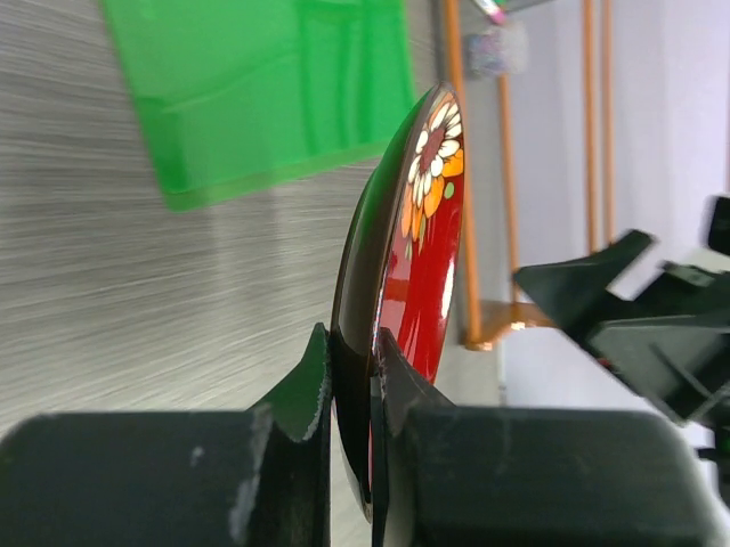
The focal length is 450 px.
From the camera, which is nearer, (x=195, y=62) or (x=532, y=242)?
(x=195, y=62)

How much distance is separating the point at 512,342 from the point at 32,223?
2.457 feet

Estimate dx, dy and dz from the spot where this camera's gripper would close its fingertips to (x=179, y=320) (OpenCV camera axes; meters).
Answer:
(-0.106, 0.008, 0.113)

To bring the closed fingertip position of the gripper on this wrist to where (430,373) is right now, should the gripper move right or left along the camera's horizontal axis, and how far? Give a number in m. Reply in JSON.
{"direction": "right", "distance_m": 0.033}

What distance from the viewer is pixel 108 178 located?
0.746ft

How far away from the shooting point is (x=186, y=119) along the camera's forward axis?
0.262 meters

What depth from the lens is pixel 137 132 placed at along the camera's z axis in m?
0.239

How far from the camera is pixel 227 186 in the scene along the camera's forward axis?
0.940 ft

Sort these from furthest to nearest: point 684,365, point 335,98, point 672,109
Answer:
point 672,109, point 335,98, point 684,365

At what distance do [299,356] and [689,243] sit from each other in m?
0.598

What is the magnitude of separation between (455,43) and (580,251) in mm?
374

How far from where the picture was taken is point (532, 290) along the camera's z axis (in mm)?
329

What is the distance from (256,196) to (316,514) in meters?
0.266

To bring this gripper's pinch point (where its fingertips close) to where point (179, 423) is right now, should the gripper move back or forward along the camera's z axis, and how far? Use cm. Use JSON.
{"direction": "back", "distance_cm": 11.5}

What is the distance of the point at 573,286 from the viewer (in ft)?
1.099

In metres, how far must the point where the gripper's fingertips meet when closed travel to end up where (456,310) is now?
0.446

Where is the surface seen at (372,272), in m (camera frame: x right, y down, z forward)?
(0.001, -0.001, 0.102)

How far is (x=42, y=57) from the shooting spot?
0.202m

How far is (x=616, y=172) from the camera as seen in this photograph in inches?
26.16

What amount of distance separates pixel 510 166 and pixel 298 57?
44.1 centimetres

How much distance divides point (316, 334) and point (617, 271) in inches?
11.65

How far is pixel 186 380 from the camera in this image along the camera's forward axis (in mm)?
267

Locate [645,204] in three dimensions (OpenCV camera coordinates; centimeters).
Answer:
(41.0, -10.5, 65.2)

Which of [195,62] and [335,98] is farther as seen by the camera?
[335,98]

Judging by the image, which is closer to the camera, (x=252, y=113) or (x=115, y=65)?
(x=115, y=65)

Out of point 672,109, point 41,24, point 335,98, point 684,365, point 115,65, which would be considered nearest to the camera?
point 41,24

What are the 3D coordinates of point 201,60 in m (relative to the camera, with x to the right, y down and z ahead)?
(-0.099, -0.130, 0.267)
